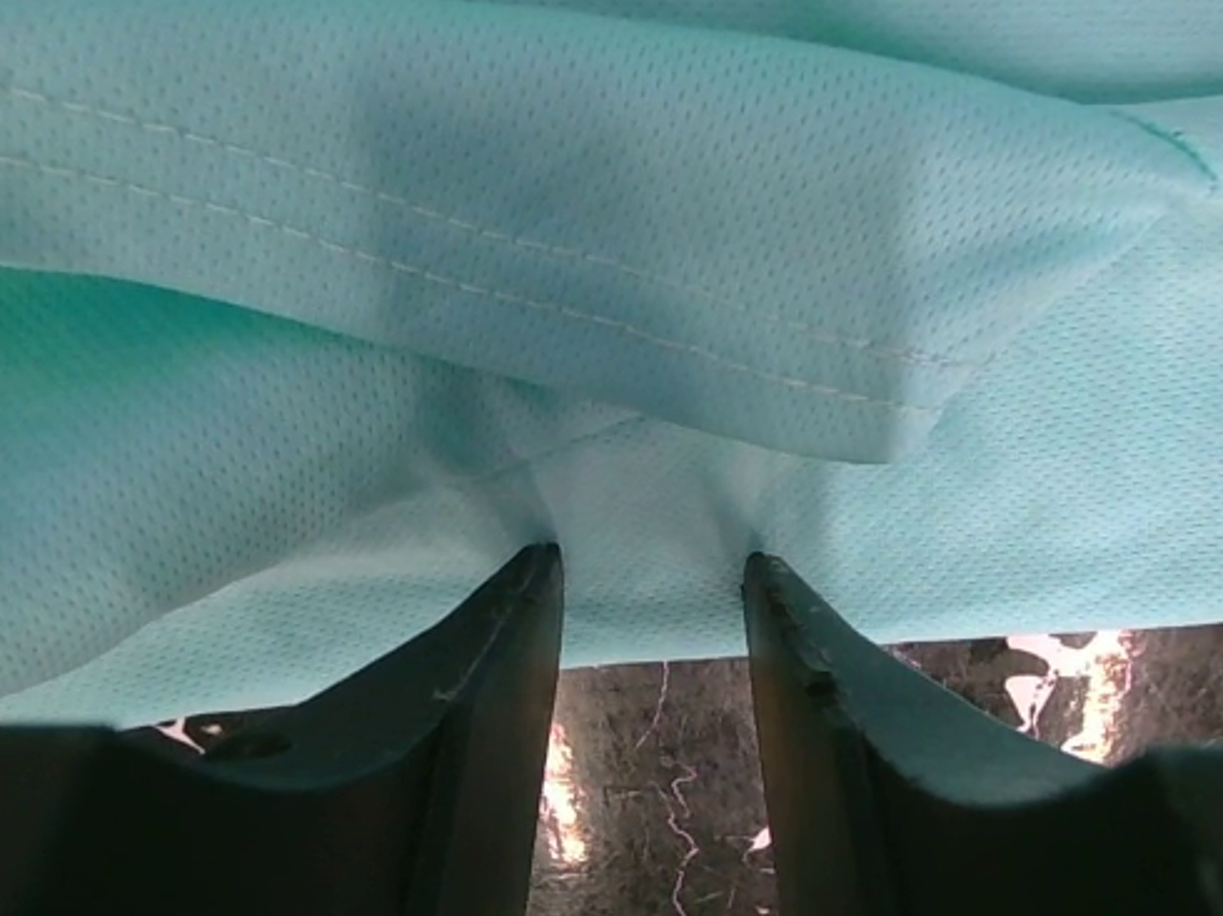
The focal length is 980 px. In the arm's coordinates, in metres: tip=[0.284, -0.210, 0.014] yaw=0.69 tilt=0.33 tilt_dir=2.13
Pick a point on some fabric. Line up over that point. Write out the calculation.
Fabric: at (363, 223)
Where the gripper would land: (650, 577)
Gap right in the image: about -0.029 m
Gap up in the image: about 0.062 m
Image right, in the arm's axes = (cos(yaw), sin(yaw)) = (cos(0.69), sin(0.69)) = (0.771, 0.637)
Image up, in the arm's axes = (-sin(yaw), cos(yaw)) = (-0.637, 0.771)
Move = gap right * image right + gap up * image up = -0.029 * (0.771, 0.637) + 0.062 * (-0.637, 0.771) = (-0.062, 0.029) m
Goal = tip + move = (0.284, -0.210) + (-0.062, 0.029) = (0.222, -0.181) m
Length of the move = sqrt((-0.062)^2 + 0.029^2) = 0.068 m
Already lined up (within 0.02 m)? 0.068 >= 0.02, so no
